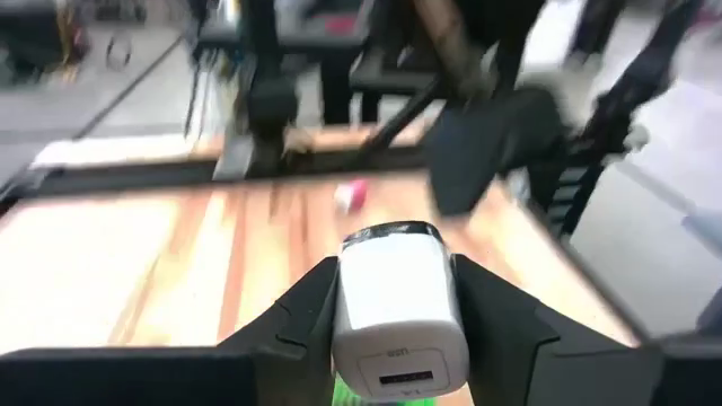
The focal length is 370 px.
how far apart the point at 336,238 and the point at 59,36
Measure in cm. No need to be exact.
449
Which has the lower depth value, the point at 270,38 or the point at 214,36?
point at 270,38
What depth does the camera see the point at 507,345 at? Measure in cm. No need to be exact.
7
